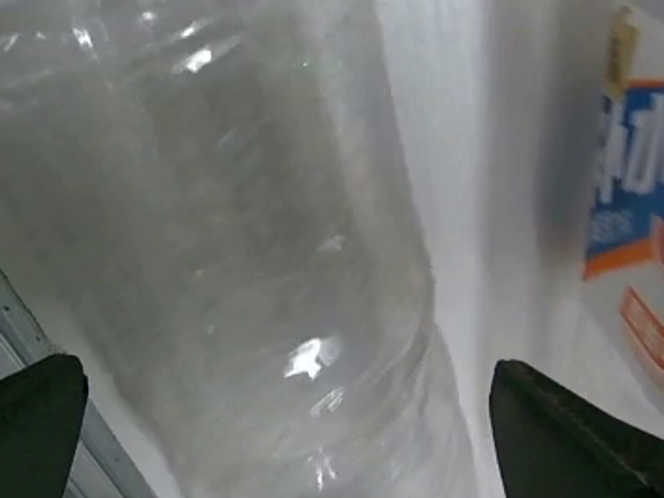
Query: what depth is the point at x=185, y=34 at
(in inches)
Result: 5.6 inches
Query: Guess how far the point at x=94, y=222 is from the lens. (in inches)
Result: 6.3 inches
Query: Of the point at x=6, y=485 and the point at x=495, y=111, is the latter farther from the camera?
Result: Yes
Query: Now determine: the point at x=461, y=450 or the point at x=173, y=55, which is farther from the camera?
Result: The point at x=461, y=450
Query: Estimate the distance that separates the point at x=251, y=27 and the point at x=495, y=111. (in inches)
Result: 2.2 inches
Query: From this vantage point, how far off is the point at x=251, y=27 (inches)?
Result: 5.6 inches
